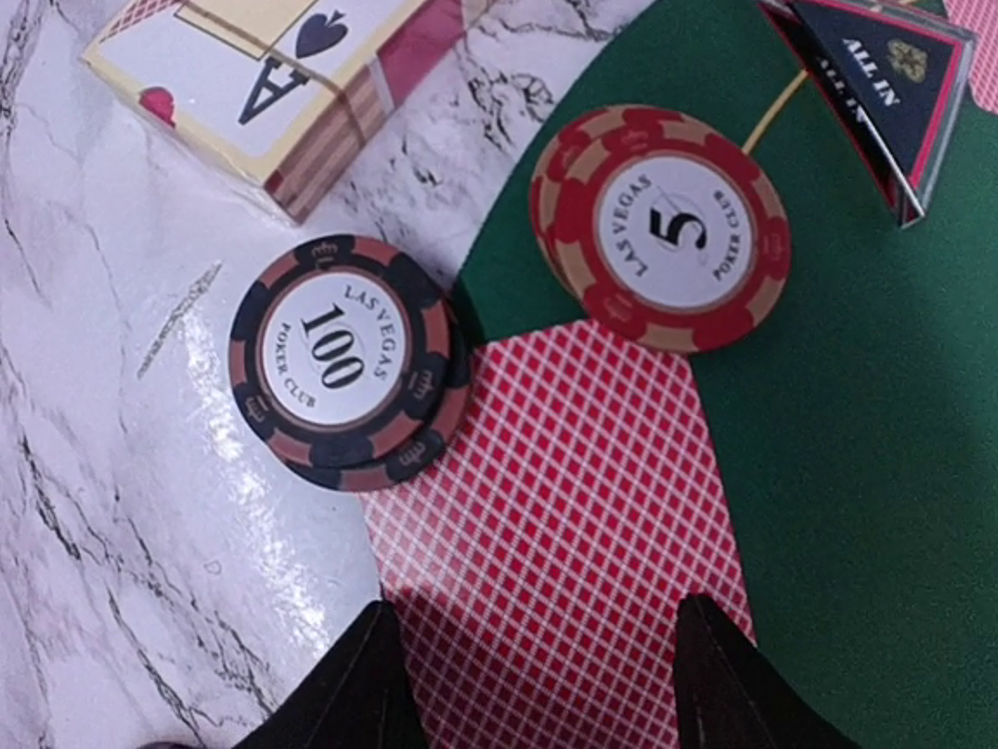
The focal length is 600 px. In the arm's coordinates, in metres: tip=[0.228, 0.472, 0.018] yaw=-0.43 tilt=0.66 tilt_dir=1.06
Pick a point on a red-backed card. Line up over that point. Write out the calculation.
Red-backed card: at (543, 553)
Where the gripper would land: (540, 626)
Error right in the picture ~ 0.000 m
Error up in the picture ~ 0.013 m
Picture right, in the arm's axes = (cos(yaw), sin(yaw)) = (cos(-0.43), sin(-0.43)) = (0.909, -0.417)
Picture up, in the arm's axes = (-sin(yaw), cos(yaw)) = (0.417, 0.909)
Move = error right * picture right + error up * picture up = 0.000 * (0.909, -0.417) + 0.013 * (0.417, 0.909) = (0.005, 0.012) m
Goal = tip + move = (0.228, 0.472) + (0.005, 0.012) = (0.233, 0.484) m
Distance to move = sqrt(0.005**2 + 0.012**2) = 0.013 m
Lined up before moving (within 0.02 m)? 0.013 < 0.02, so yes
